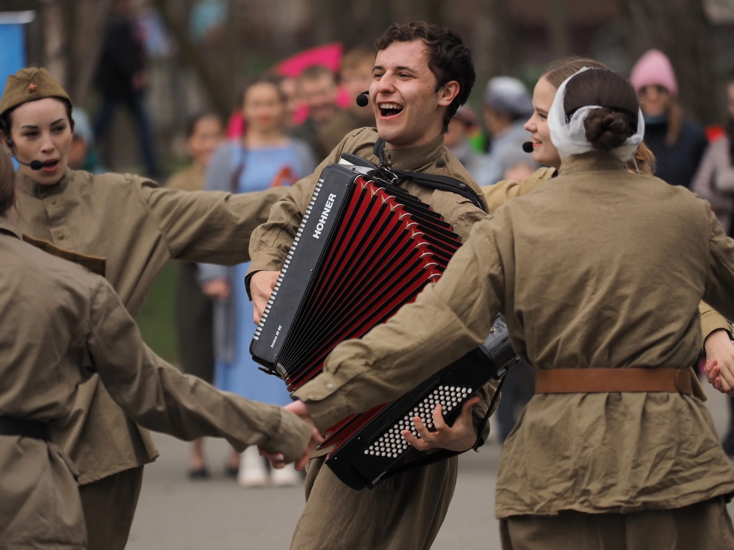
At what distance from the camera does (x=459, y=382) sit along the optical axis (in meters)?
8.06

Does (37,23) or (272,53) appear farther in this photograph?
(272,53)

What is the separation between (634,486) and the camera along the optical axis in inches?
281

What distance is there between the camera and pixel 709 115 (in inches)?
993

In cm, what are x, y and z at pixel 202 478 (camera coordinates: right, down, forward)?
(-106, 131, 1752)

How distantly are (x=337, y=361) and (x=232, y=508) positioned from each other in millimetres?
8439

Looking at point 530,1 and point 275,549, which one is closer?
point 275,549

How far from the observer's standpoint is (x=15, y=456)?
6980mm

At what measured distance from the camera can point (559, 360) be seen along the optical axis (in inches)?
289

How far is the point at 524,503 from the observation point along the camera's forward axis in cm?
734

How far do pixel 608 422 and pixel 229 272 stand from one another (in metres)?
9.75

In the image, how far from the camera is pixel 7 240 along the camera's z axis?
284 inches

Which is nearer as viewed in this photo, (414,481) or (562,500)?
(562,500)

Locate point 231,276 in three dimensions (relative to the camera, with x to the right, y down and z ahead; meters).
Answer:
(-0.84, 0.01, 16.92)

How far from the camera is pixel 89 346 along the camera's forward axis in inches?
285

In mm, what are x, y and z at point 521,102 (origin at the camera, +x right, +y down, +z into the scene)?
(1108, -1242, 19516)

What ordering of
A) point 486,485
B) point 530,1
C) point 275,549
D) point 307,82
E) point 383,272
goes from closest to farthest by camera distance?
point 383,272
point 275,549
point 486,485
point 307,82
point 530,1

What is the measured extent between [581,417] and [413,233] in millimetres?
1229

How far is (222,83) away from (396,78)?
26914mm

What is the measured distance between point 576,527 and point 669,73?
1115 cm

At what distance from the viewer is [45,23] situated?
1669 cm

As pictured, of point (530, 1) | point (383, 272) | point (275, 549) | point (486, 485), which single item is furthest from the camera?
point (530, 1)

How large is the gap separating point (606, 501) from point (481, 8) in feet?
102
